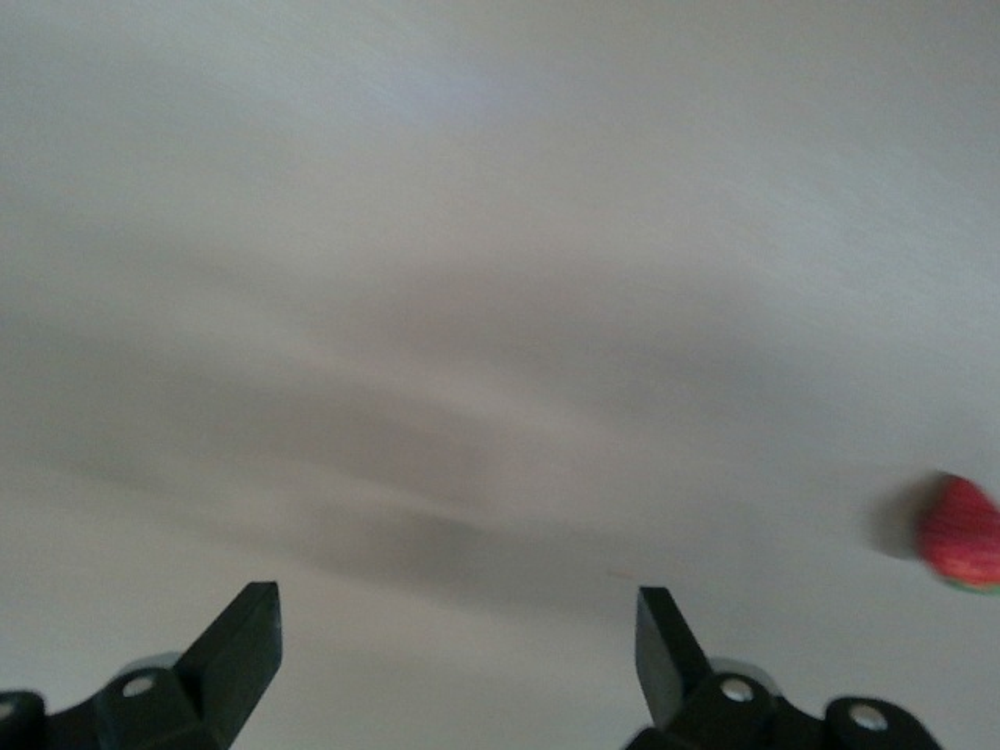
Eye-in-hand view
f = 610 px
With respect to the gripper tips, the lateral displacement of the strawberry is 173 millimetres to the right.
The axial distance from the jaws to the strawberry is 47 millimetres.
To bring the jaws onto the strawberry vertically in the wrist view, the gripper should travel 1 millimetre up.
